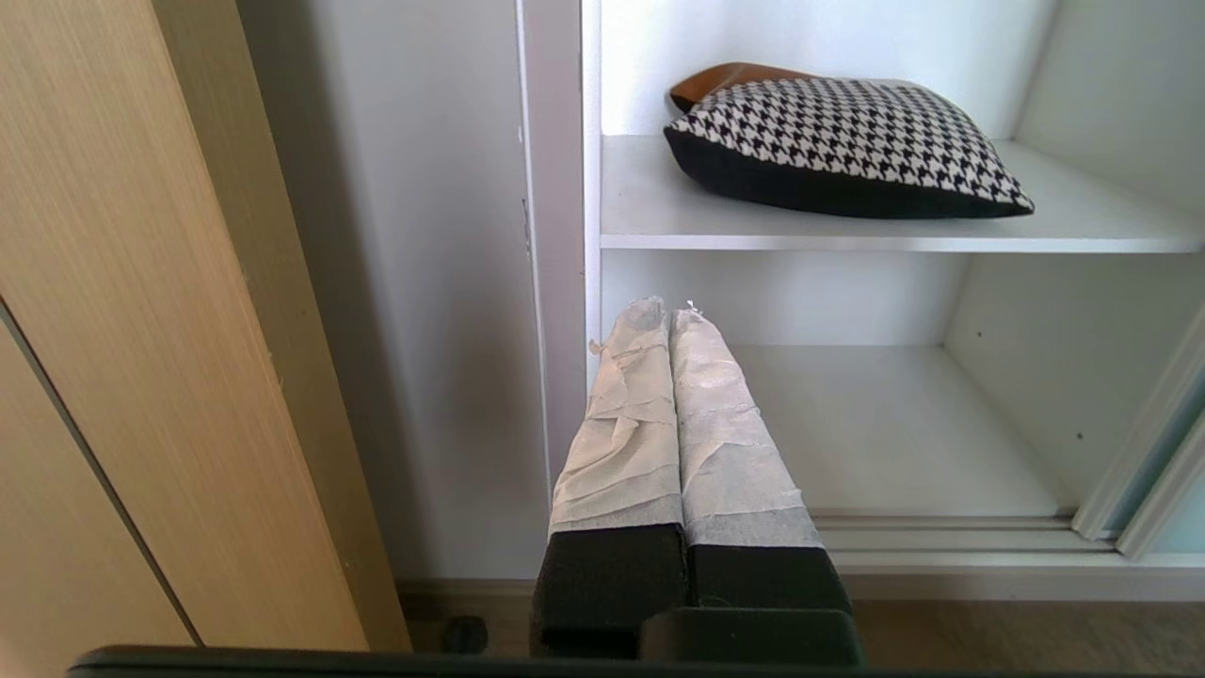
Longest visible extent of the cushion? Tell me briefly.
Around 389 mm, longest side.

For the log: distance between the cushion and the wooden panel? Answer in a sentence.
The distance is about 691 mm.

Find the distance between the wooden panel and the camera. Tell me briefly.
300 mm or so.

